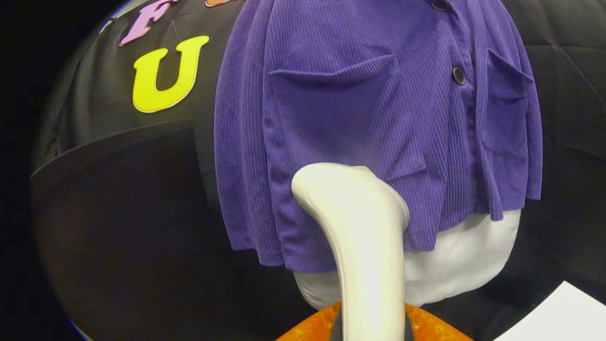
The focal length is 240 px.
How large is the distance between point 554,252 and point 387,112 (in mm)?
703

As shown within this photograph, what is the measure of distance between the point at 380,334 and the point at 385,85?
0.764ft

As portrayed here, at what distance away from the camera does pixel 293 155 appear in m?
0.230

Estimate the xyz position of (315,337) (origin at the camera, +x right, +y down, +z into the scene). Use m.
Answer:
(-0.001, 0.086, 0.084)

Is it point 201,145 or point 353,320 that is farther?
point 201,145

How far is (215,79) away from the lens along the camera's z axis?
28.93 inches

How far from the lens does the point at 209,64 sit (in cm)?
71.6

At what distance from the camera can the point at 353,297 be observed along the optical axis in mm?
101

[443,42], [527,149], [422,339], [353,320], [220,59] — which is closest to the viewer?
[422,339]

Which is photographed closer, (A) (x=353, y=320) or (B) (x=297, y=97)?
(A) (x=353, y=320)

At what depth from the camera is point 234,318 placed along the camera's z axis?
50.3 cm

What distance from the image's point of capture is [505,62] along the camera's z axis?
16.5 centimetres

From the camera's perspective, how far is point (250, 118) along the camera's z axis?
0.232m

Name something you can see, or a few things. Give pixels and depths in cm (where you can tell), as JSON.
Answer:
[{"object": "purple ribbed short-sleeved jacket", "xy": [366, 99], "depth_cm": 21.6}, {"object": "glossy cream-white curved steamer handle", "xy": [366, 295], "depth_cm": 9.8}, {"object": "white rounded form", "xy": [467, 263]}]

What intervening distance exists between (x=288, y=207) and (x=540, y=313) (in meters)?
0.810

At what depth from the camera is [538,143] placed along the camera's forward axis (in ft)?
0.670

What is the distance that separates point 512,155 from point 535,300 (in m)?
0.693

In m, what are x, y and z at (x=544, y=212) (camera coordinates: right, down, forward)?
(0.672, 0.110, 0.403)
